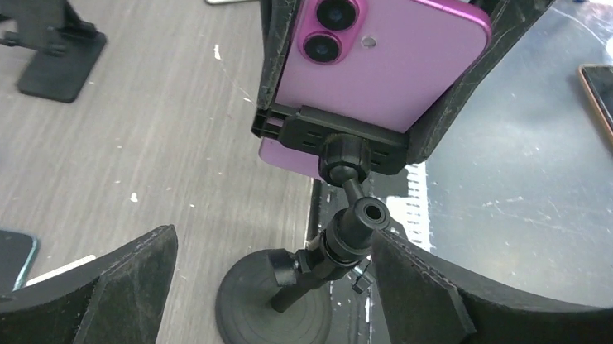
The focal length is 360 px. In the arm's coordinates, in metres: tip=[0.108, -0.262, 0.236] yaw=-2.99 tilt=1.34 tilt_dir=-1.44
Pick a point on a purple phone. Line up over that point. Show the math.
Purple phone: at (387, 44)
Where the gripper would land: (253, 308)
Gap right in the picture ≈ 0.041 m
Gap up in the picture ≈ 0.061 m
Picture right, in the arm's axes = (cos(yaw), sin(yaw)) = (cos(-2.99), sin(-2.99)) = (-0.989, -0.151)
Picture up, in the arm's axes = (-sin(yaw), cos(yaw)) = (0.151, -0.989)
Move = gap right × picture right + gap up × picture up = 0.041 × (-0.989, -0.151) + 0.061 × (0.151, -0.989) = (-0.031, -0.067) m
Goal = tip + move = (0.108, -0.262) + (-0.031, -0.067) = (0.077, -0.329) m
Length of the move = √((-0.031)² + (-0.067)²) = 0.074 m
Lined up before the move (within 0.02 m)? 0.074 ≥ 0.02, so no
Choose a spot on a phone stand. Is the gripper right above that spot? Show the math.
Phone stand: at (48, 21)
Where the gripper would land: (253, 308)
Gap right in the picture ≈ -0.230 m
Gap up in the picture ≈ 0.280 m
Picture right, in the arm's axes = (cos(yaw), sin(yaw)) = (cos(-2.99), sin(-2.99)) = (-0.989, -0.151)
Picture up, in the arm's axes = (-sin(yaw), cos(yaw)) = (0.151, -0.989)
Move = gap right × picture right + gap up × picture up = -0.230 × (-0.989, -0.151) + 0.280 × (0.151, -0.989) = (0.270, -0.242) m
Goal = tip + move = (0.108, -0.262) + (0.270, -0.242) = (0.378, -0.504) m
Length of the move = √(0.270² + (-0.242)²) = 0.363 m
Lined up (within 0.02 m)? 0.363 ≥ 0.02, so no
